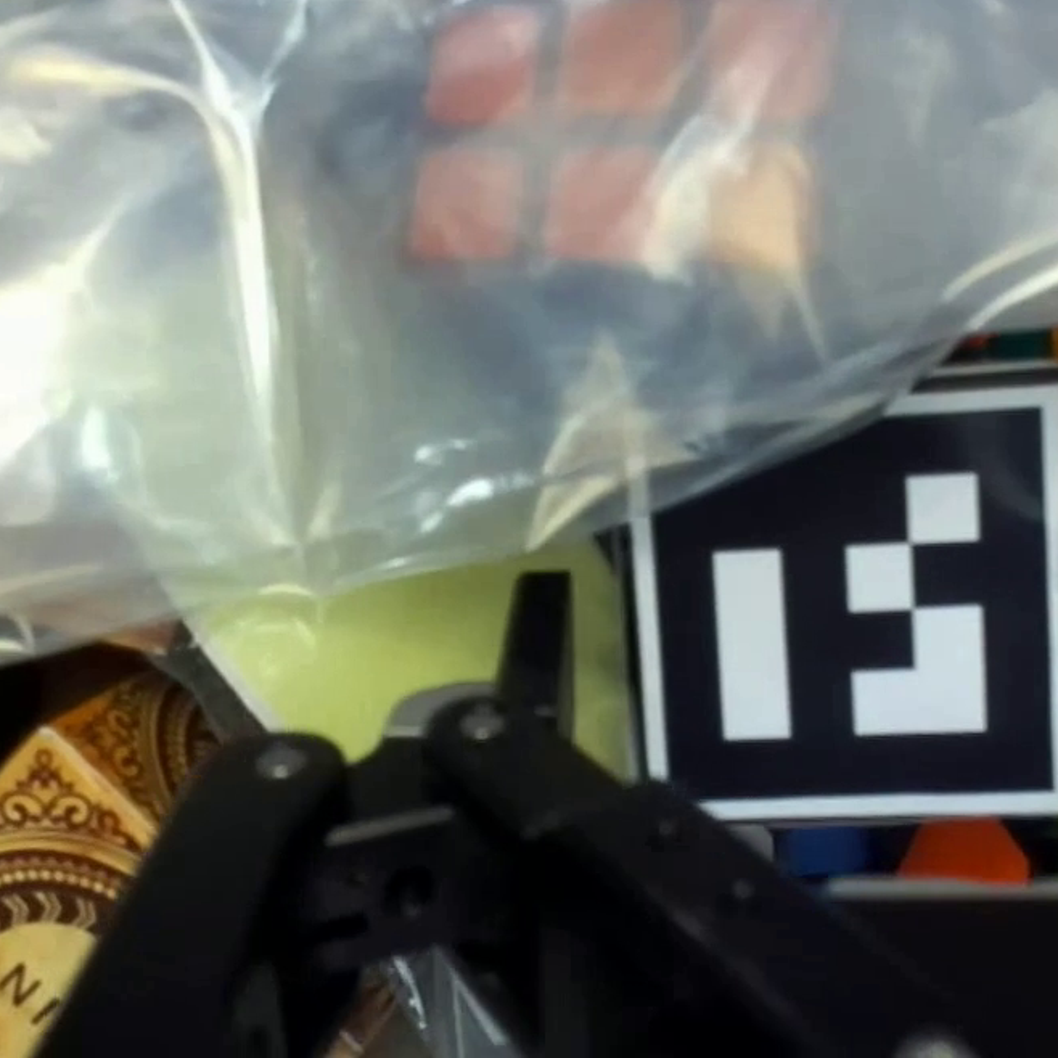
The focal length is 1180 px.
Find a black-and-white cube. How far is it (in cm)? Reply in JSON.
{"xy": [859, 581], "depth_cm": 14.7}
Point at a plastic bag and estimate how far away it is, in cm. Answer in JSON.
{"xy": [230, 248], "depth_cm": 14.6}
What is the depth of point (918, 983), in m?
0.076
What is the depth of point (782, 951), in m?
0.080
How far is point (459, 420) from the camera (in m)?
0.146
